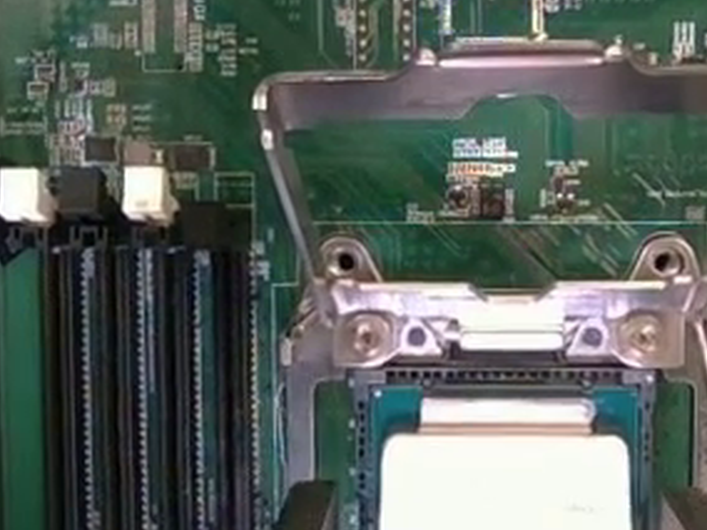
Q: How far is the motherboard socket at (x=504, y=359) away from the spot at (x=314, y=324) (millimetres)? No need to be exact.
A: 33
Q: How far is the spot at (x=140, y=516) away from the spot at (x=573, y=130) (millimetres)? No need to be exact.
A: 104
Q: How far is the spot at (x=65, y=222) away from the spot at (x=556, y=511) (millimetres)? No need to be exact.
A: 96
